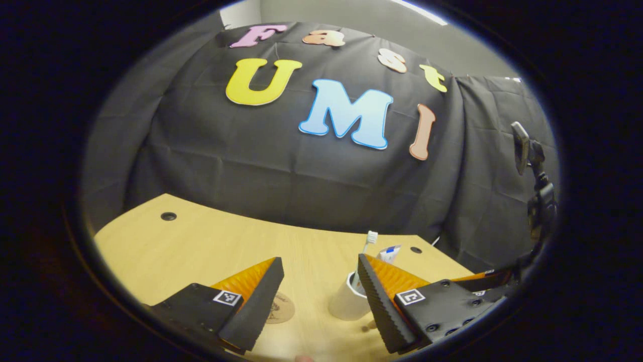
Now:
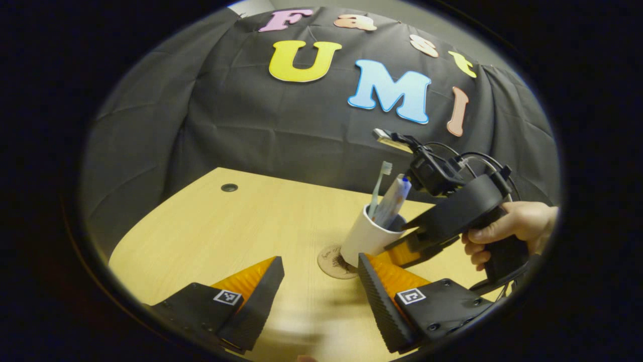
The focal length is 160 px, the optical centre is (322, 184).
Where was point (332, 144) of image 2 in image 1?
[278, 175]
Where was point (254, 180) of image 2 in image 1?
[196, 210]
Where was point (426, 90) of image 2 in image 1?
[387, 111]
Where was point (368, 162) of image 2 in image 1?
[317, 195]
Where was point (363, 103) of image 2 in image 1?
[315, 128]
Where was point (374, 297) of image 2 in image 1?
on the gripper
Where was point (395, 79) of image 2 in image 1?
[352, 100]
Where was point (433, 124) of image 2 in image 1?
[392, 149]
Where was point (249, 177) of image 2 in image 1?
[192, 207]
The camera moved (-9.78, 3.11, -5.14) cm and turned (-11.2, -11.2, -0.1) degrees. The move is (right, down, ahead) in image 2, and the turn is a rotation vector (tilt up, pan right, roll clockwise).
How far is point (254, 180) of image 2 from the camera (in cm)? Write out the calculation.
Same point in image 1: (196, 210)
Lens distortion: too large to triangulate
Estimated depth ≈ 52.9 cm
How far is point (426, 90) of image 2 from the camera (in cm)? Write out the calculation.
Same point in image 1: (387, 111)
Lens distortion: too large to triangulate
Estimated depth ≈ 55.1 cm
